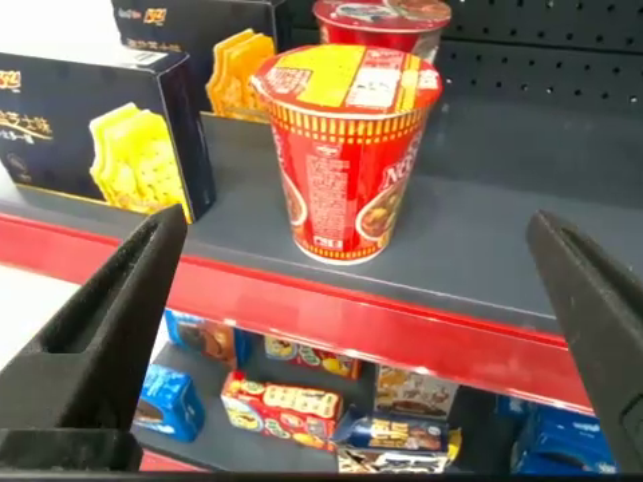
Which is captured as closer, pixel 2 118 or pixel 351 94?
pixel 351 94

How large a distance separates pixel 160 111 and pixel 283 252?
0.109 m

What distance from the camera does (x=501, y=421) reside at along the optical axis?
60.0cm

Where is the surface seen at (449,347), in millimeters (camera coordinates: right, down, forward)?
(74, 61, 251)

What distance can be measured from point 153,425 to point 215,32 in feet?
1.616

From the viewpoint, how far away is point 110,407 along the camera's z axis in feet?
0.264

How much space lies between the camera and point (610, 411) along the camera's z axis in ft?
0.283

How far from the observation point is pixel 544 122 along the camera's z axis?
1.371 ft

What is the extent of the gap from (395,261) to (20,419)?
227 millimetres

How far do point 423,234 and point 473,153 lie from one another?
0.123m

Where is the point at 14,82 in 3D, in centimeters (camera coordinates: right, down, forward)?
(-19.4, -10.0, 27.8)

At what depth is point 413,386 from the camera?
581 mm

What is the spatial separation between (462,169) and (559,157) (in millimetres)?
89

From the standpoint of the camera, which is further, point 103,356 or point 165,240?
point 165,240

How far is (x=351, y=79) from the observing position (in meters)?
0.226

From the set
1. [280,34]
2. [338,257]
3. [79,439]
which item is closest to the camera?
[79,439]

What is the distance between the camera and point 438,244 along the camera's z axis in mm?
287

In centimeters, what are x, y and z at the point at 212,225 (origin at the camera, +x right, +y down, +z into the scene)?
(-7.3, -1.0, 30.0)

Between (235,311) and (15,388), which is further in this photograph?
(235,311)

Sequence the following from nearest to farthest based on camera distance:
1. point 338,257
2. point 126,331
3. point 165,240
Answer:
1. point 126,331
2. point 165,240
3. point 338,257

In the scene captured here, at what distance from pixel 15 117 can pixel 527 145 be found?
1.303 ft

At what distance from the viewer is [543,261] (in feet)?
0.374

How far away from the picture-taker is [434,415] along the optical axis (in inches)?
24.22
